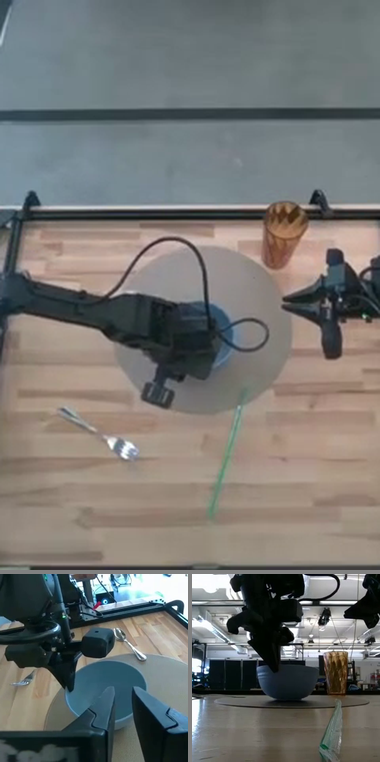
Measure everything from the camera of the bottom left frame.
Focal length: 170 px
Which way should I jog the tool to line it up with the spoon located at column 129, row 644, left or right?
Right

The spoon located at column 129, row 644 — how far ahead of the fingertips along the approach axis (cm)? No need to be exact.
42 cm

